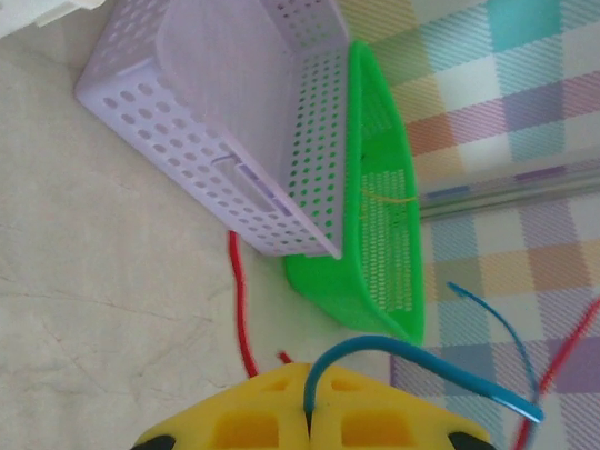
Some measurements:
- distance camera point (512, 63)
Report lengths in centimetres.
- Close to 63.4 cm.
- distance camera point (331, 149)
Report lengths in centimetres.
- Close to 47.7 cm.
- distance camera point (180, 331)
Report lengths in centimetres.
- Close to 32.0 cm.
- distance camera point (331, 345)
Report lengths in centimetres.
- Close to 55.0 cm.
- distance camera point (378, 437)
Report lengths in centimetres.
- Close to 7.3 cm.
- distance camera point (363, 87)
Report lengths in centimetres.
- Close to 62.8 cm.
